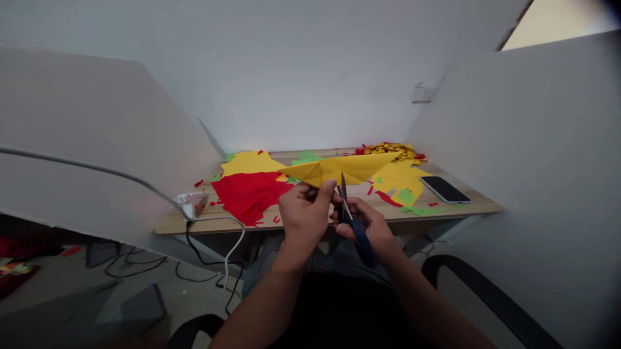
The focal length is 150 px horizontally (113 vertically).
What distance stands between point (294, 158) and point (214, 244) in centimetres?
72.0

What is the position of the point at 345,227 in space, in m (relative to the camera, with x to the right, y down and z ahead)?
(0.044, 0.091, 0.187)

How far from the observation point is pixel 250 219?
430 mm

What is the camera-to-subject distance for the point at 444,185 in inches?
20.49

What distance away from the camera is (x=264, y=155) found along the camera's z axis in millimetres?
811

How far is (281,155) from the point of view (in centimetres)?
80.3

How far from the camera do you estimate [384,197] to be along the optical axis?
0.498 meters

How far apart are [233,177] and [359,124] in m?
0.762

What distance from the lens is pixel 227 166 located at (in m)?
0.719

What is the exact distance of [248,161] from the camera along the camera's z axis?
76.0 cm

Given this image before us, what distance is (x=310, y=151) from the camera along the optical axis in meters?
0.839

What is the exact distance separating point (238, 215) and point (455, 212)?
625mm

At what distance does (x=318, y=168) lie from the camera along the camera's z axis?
0.184 metres

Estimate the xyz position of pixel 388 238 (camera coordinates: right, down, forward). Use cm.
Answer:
(10.5, 11.6, 20.1)

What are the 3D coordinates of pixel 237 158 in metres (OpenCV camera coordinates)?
(-0.382, -0.098, 0.801)

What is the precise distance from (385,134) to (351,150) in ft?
0.788

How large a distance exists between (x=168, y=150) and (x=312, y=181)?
32.94 inches
